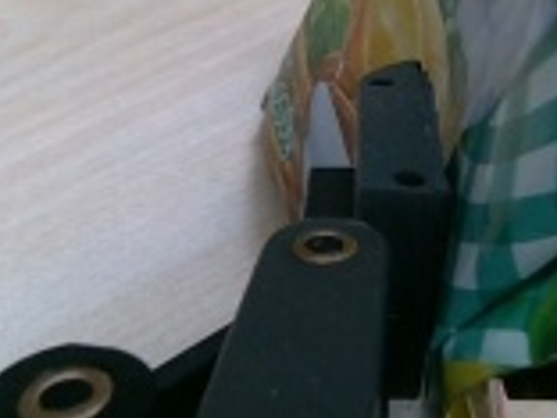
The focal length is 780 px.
3D distance between the spot at (219,280) and the spot at (23,348) (centimetres): 3.7
d_depth(the spot at (1,8), the spot at (266,305)) (centimetres): 11.4
depth at the spot at (423,391) (centimetres): 8.5
camera-nearest of the spot at (137,37) and the spot at (437,255): spot at (437,255)
the spot at (219,280) z distance from camera (centimetres): 16.1
